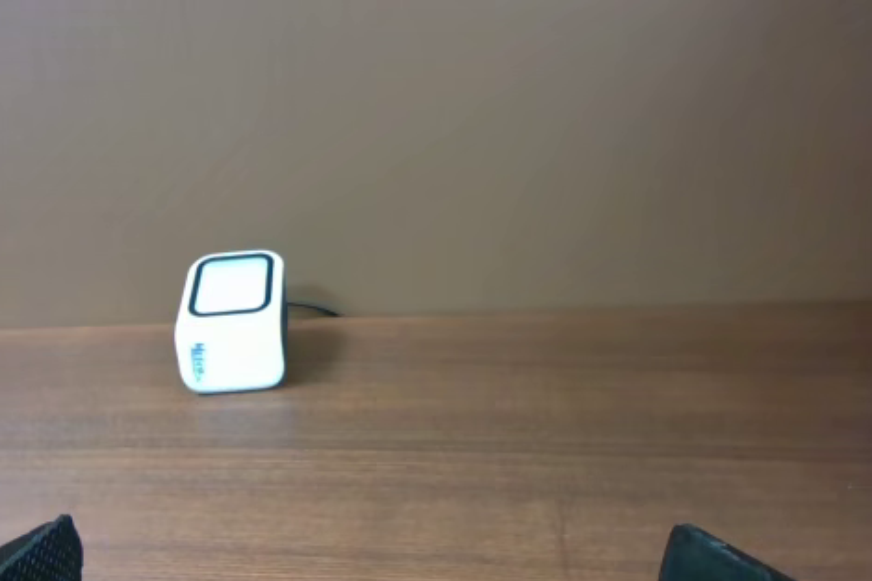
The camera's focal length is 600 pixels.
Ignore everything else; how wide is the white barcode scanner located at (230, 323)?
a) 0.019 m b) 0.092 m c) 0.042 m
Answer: b
